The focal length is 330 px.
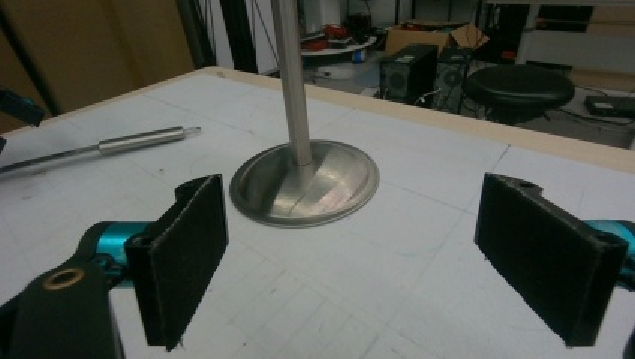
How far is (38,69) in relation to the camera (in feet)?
4.424

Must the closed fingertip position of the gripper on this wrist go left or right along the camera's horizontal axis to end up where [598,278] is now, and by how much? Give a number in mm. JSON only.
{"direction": "right", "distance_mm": 46}

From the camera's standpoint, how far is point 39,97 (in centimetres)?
139.1

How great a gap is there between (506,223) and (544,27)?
268.9 cm

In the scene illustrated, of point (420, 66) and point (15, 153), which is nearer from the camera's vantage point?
point (15, 153)

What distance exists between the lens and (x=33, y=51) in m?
1.321

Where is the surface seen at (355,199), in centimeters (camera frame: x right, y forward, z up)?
(3.4, 28.5, -1.8)

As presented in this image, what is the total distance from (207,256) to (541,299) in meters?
0.084

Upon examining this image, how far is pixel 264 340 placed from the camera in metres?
0.192

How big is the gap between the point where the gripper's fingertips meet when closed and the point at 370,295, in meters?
0.122

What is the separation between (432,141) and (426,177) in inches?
2.81

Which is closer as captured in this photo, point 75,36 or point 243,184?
point 243,184

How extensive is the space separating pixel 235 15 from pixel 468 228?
1.406 m

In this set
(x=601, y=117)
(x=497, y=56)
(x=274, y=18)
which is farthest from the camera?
(x=497, y=56)

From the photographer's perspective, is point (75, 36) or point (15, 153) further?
point (75, 36)

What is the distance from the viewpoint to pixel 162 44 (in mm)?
1668

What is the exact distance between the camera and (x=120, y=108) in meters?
0.546

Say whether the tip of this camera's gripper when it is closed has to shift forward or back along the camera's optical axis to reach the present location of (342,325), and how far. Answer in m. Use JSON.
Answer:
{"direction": "forward", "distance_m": 0.082}

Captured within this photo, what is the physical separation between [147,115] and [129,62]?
4.439 feet

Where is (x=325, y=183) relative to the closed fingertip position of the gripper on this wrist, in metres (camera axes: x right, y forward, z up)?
(-0.001, 0.189, 0.003)

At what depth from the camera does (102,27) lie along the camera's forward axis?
1.461 metres

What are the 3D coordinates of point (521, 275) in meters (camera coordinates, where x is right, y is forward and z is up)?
(0.054, 0.085, -0.025)

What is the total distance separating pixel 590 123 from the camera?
5.069 feet

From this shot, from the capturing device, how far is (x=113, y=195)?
1.090 ft

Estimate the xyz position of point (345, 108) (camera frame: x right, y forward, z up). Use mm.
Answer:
(40, 460, 99)

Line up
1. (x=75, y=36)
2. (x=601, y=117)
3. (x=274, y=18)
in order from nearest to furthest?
(x=274, y=18) → (x=75, y=36) → (x=601, y=117)

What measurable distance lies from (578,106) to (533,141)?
5.846 ft
